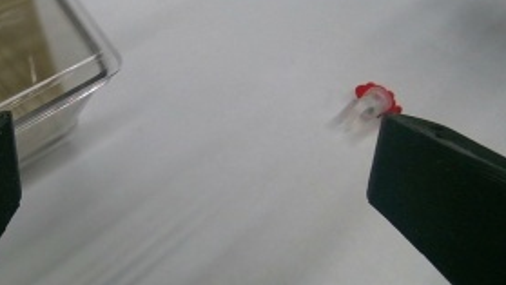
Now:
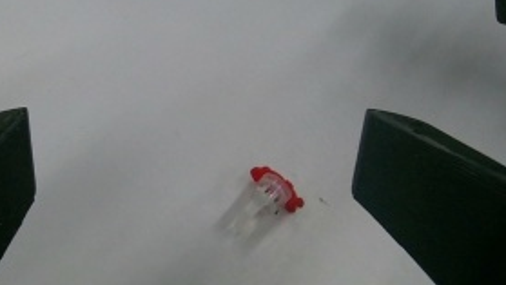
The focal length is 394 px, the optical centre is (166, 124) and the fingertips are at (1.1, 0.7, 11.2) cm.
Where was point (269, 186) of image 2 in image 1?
[374, 95]
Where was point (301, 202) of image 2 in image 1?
[400, 109]
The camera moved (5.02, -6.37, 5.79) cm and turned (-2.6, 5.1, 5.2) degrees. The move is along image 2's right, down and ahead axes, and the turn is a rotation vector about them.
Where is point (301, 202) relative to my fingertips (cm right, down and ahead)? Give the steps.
Same point in image 1: (400, 109)
Lens distortion: small
Without the rotation = (400, 109) rotated by (2.6, -5.1, -5.2) degrees = (353, 73)
Shift in y = 73 - 202 = -129 px
Pixels from centre = 73 - 124 = -51 px
Depth = (focal length · move down - pixels from centre · move ahead) / shift = (394 · (-6.37) - (-51) · 5.79) / (-129) = (-2509.78 - (-295.29)) / (-129) = -2214.49 / (-129) = 17.2 cm
Right of the camera = (x - centre x) · depth / focal length = (301 - 166) · 17.2 / 394 = 5.9 cm
Down from the camera = (y - centre y) · depth / focal length = (202 - 124) · 17.2 / 394 = 3.4 cm
Offset = (right, down, depth) - fingertips = (5.9, 3.4, 17.2) - (1.1, 0.7, 11.2) = (4.8, 2.7, 6.0) cm
Between the fingers? no
